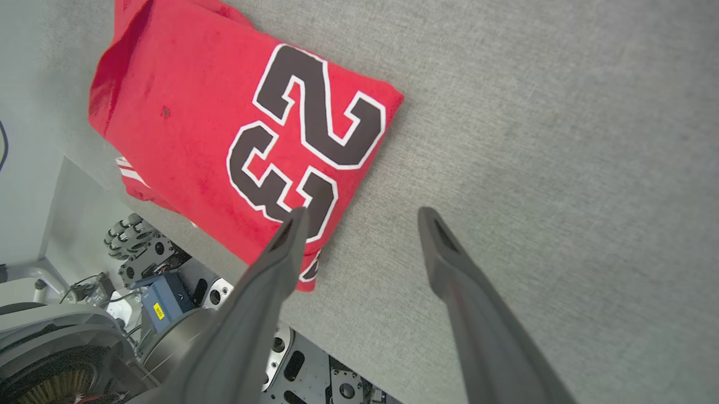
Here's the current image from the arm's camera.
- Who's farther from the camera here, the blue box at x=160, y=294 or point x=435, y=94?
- the blue box at x=160, y=294
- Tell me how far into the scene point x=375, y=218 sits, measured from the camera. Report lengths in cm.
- ~18.0 cm
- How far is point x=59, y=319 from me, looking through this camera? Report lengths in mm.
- ~252 mm
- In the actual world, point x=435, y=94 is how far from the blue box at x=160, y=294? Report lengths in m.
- ~0.602 m
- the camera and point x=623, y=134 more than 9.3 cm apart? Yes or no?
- yes
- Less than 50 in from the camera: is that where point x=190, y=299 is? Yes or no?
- yes
